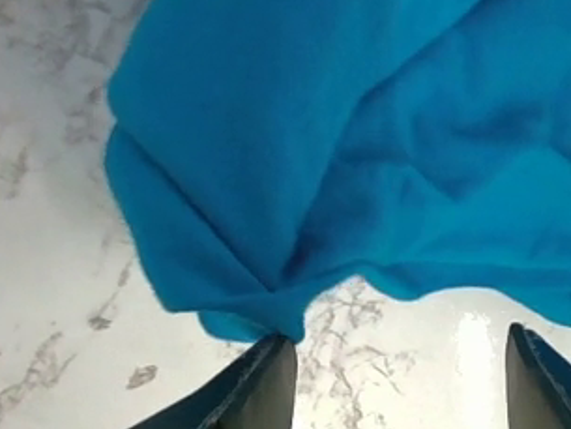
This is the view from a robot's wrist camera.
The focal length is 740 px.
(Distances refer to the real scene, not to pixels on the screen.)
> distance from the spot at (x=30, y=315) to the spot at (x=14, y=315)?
5mm
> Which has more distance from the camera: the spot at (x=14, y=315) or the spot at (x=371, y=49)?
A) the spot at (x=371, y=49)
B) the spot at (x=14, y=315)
B
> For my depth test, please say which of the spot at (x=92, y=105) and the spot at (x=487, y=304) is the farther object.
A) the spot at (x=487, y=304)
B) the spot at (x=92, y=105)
A
